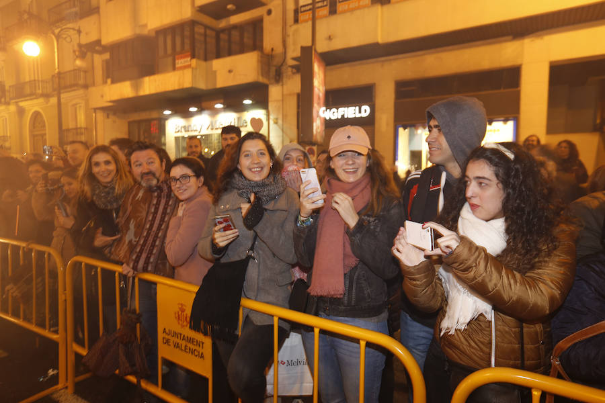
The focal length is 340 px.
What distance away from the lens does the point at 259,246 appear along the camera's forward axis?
8.66ft

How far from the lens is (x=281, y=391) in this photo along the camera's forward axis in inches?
102

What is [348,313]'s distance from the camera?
7.50ft

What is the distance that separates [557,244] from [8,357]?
5778 mm

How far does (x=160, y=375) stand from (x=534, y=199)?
3.09m

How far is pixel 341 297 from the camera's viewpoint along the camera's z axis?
2.31 meters

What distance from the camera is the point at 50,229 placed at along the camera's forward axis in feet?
16.5

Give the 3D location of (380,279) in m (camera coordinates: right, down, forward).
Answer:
(0.54, 0.55, 2.36)

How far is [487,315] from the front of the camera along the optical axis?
5.98ft

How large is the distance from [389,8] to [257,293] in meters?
12.1

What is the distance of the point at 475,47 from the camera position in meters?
11.3

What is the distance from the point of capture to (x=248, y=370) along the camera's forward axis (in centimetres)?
234

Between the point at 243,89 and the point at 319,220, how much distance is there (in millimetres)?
15190

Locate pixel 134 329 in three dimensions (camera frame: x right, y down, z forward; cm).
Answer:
(-149, 113, 300)

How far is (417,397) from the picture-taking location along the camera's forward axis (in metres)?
1.70

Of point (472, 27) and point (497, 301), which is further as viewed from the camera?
point (472, 27)

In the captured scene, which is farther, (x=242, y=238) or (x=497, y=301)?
(x=242, y=238)

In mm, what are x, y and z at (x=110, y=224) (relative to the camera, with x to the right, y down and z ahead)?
(-2138, 258, 3773)

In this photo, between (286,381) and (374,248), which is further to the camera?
(286,381)

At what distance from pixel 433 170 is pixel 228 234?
167 centimetres

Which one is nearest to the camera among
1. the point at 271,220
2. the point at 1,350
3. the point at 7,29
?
the point at 271,220

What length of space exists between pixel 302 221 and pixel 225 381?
1504 millimetres

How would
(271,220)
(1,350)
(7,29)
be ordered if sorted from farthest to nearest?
1. (7,29)
2. (1,350)
3. (271,220)
